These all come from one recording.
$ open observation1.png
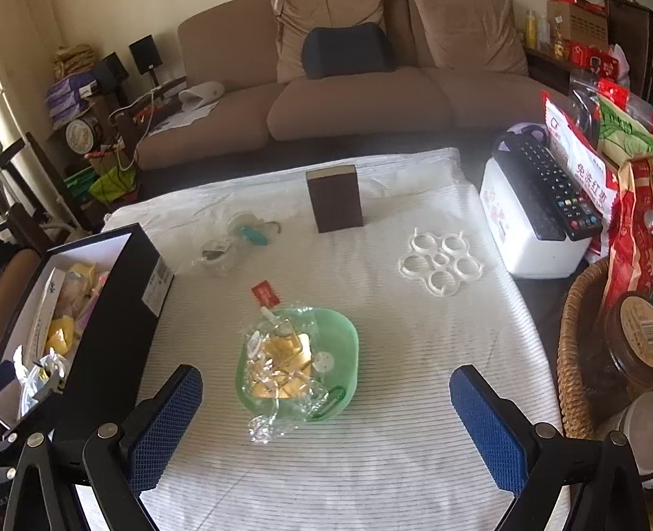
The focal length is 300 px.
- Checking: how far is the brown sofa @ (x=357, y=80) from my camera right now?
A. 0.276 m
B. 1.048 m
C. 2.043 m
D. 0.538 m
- B
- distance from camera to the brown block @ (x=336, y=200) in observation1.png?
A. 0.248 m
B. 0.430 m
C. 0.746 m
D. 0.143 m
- B
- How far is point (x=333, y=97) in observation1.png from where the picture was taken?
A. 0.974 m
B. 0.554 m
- A
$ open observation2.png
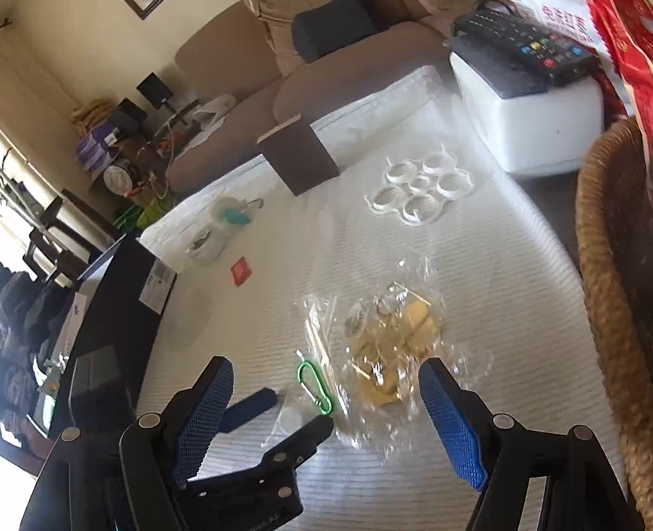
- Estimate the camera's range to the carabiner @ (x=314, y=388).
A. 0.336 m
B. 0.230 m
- B
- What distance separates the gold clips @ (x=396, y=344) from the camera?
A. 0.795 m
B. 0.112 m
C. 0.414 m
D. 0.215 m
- D
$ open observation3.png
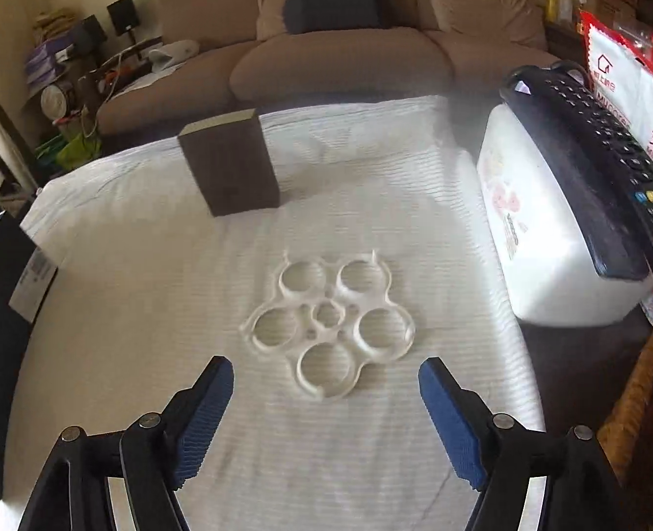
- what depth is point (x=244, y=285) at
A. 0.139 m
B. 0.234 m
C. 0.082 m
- B
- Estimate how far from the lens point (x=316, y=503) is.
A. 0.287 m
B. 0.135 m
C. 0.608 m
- B
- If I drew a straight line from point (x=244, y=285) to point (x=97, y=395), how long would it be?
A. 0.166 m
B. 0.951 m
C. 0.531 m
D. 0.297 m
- A
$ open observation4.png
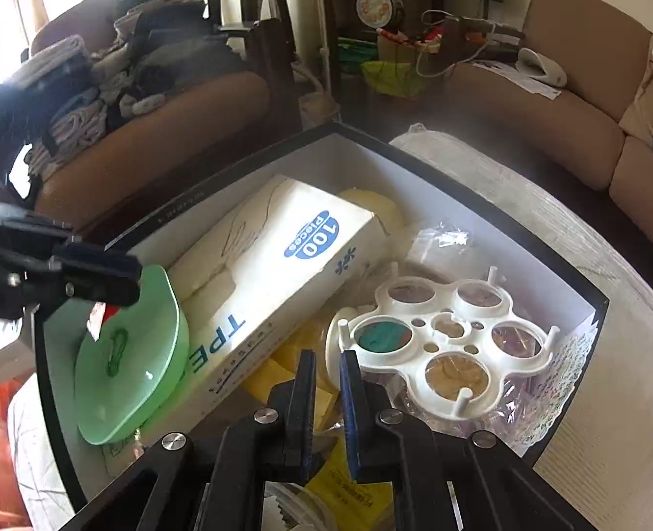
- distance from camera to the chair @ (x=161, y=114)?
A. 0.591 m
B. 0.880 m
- A
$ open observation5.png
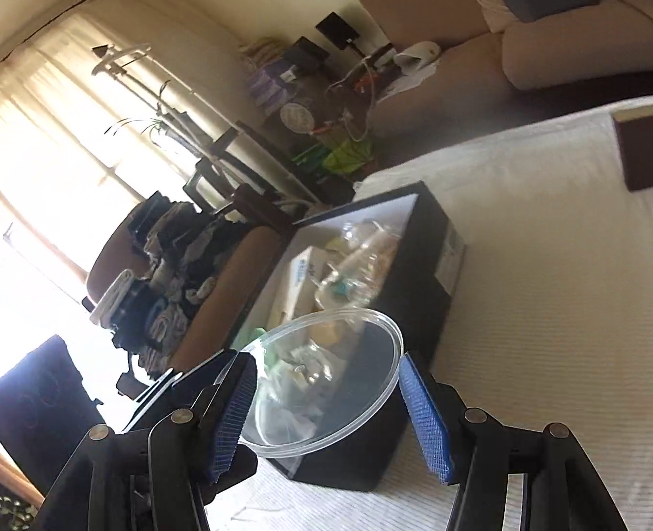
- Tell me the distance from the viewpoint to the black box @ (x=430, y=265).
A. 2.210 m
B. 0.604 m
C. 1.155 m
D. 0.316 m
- D
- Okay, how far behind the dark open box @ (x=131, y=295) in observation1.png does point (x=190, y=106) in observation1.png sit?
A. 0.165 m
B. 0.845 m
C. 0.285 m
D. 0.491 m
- B
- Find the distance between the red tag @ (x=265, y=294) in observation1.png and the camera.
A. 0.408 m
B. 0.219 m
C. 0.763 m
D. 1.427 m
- A
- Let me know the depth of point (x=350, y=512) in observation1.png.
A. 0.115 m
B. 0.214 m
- B
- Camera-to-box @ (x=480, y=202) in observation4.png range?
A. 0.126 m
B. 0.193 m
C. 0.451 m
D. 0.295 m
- B
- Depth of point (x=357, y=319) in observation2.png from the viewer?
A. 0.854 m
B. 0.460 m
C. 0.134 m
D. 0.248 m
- D
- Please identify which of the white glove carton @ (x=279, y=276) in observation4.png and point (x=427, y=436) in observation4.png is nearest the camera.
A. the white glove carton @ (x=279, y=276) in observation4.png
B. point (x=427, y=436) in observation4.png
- B
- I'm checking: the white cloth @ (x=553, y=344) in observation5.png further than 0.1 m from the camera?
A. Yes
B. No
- A
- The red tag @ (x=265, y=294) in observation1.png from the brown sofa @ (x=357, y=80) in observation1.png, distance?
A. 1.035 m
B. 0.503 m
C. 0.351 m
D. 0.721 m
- A
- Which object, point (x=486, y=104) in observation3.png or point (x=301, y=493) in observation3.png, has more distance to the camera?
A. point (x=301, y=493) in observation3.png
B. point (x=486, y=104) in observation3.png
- B
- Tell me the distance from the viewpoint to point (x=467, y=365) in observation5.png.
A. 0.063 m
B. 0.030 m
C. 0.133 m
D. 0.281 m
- D
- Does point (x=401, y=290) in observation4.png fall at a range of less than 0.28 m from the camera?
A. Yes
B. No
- A
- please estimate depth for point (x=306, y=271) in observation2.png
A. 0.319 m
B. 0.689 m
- A
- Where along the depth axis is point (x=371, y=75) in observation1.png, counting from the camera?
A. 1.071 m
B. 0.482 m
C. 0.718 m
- A
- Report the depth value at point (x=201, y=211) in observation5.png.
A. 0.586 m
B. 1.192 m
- B
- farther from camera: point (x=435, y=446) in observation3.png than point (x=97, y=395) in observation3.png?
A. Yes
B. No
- B
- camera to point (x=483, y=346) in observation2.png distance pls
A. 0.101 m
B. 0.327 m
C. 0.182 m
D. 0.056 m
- C
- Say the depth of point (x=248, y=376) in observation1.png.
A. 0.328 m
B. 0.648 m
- A
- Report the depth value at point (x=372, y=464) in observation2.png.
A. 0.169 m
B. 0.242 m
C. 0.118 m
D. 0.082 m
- A
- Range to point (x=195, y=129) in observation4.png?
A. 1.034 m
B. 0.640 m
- B
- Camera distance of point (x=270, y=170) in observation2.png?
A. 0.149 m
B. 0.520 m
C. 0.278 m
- B
